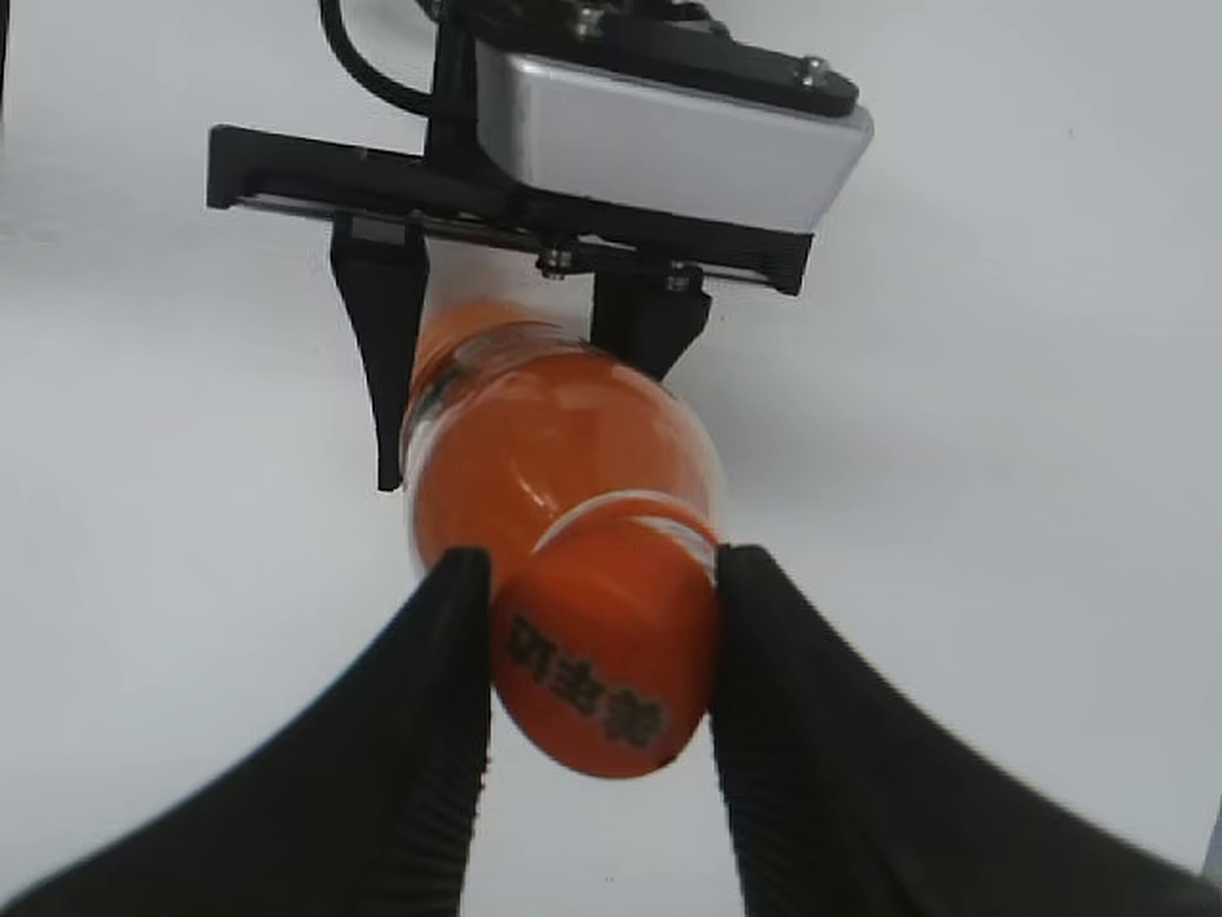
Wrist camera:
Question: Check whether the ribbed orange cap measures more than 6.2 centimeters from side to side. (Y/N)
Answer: N.

